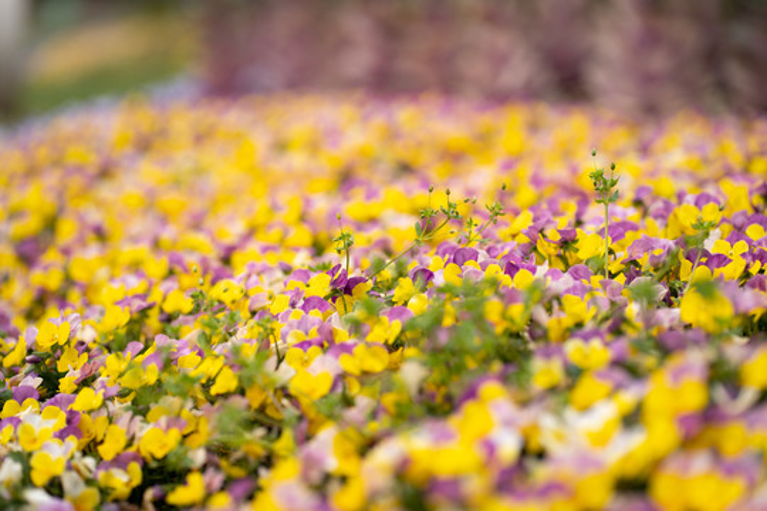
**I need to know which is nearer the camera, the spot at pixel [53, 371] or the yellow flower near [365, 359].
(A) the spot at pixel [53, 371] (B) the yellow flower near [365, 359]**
B

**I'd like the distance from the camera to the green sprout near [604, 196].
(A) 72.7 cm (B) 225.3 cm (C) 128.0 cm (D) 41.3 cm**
A

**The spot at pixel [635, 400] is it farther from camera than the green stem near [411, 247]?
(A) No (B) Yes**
A

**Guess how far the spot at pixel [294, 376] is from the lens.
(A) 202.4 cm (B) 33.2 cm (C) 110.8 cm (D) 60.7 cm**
D

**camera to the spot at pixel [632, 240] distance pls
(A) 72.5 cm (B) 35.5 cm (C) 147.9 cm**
A

